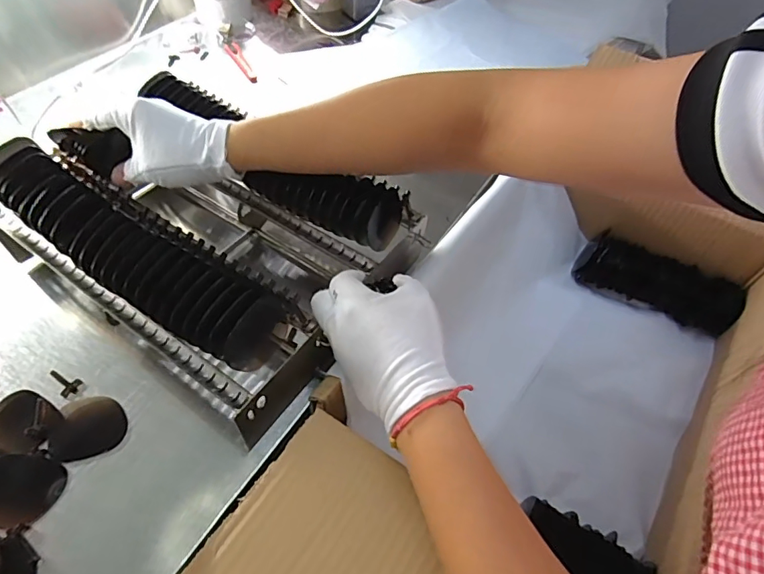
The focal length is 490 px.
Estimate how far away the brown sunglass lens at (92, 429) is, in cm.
37.4
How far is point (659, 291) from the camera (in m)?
0.549
